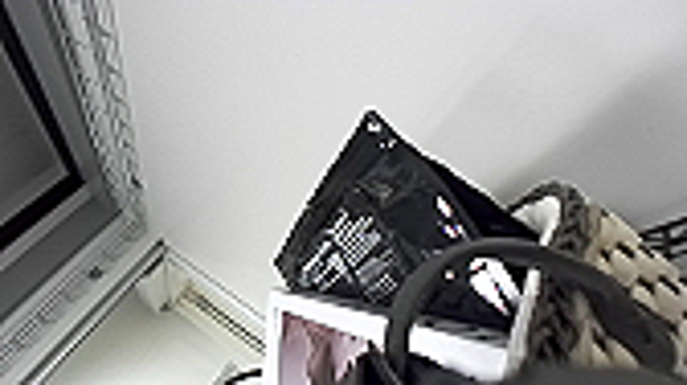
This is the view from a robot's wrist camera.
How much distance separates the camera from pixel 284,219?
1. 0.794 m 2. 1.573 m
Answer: 1. 0.794 m
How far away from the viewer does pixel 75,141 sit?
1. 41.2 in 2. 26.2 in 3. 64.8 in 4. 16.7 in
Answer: 1. 41.2 in
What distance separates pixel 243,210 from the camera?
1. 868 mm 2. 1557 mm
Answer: 1. 868 mm
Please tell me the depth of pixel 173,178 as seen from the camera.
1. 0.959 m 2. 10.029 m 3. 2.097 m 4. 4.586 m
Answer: 1. 0.959 m
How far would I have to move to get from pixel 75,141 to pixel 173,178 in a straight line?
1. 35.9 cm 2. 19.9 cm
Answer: 1. 35.9 cm
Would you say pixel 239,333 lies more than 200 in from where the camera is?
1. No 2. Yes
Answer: 1. No
